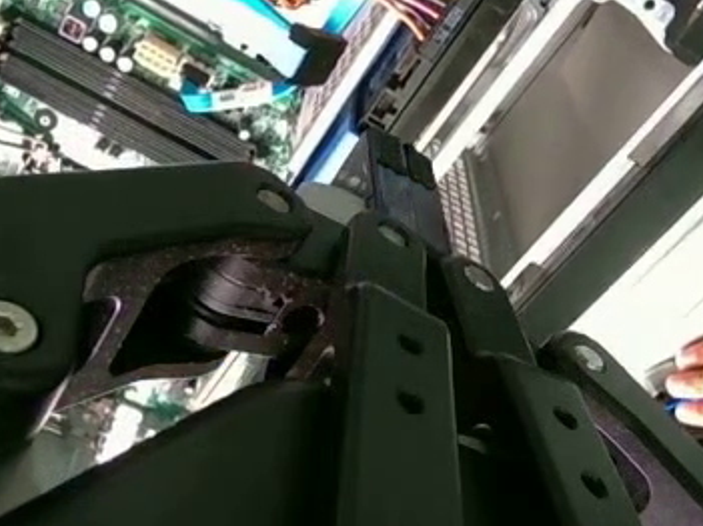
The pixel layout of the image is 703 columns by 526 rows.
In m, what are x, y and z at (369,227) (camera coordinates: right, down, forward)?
(0.003, -0.006, 0.132)

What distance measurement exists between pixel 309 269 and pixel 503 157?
10.87 inches

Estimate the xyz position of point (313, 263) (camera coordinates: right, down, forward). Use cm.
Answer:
(-0.6, 0.0, 12.1)

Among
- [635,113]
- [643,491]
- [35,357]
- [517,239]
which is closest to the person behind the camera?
[35,357]

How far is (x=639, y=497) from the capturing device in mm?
112

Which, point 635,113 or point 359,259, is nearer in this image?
point 359,259

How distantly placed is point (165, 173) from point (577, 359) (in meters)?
0.068

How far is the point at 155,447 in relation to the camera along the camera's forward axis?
74 millimetres

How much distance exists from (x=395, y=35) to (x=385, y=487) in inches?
7.41

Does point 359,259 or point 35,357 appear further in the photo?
point 359,259

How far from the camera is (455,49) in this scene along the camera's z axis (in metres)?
0.231

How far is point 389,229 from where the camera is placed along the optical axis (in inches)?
5.38

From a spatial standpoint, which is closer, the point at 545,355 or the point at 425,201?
the point at 545,355

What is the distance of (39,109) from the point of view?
0.396 metres

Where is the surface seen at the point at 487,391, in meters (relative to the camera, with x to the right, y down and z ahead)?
(0.018, 0.017, 0.104)

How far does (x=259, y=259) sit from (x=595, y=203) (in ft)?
0.522

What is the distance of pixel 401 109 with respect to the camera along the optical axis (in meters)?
0.243

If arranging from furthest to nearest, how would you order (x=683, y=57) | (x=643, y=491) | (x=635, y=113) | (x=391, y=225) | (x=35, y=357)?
(x=635, y=113), (x=683, y=57), (x=391, y=225), (x=643, y=491), (x=35, y=357)

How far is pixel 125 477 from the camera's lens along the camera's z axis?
69 millimetres

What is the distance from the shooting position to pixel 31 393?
0.068 meters

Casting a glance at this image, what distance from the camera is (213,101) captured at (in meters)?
0.337

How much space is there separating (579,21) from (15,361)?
354 millimetres

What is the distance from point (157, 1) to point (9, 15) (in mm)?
69
